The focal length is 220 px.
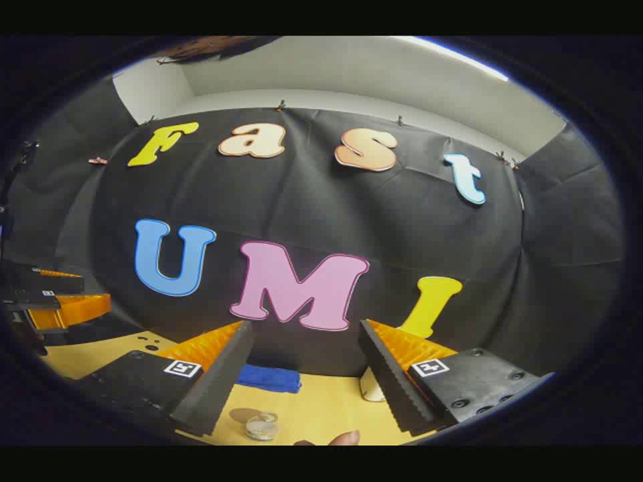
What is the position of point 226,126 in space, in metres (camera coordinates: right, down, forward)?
(-0.343, -0.492, 0.637)

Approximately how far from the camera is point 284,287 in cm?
61.4

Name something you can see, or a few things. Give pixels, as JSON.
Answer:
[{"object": "clear round cap", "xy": [262, 427]}]

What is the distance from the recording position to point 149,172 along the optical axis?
512mm

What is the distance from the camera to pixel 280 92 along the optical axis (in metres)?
0.82

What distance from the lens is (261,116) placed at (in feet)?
2.28

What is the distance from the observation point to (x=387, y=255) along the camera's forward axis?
2.113ft

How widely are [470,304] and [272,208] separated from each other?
2.743 feet

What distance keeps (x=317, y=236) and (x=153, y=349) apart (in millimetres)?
804

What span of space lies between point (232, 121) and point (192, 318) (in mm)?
852

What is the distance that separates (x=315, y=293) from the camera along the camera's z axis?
621 millimetres

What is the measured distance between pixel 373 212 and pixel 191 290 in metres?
0.67

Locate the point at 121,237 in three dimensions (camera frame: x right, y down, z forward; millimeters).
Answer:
(-654, -18, 476)

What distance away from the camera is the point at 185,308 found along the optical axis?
0.61m

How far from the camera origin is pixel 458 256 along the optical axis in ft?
2.16
